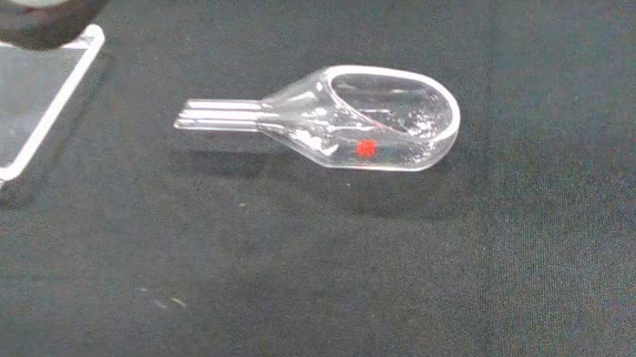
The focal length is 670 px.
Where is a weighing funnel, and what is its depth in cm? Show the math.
Position in the image: (354, 116)
Edges: (184, 105), (459, 124)
Size in pixels = sqrt((459 - 184)**2 + (124 - 105)**2) = 276 px
Real size ~ 11.8 cm
Distance from the camera = focal length * real size / size in pixels = 670 * 11.8 / 276 = 28.6 cm
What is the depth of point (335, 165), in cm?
26.1
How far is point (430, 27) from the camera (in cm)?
30.3
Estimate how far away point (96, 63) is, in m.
0.328
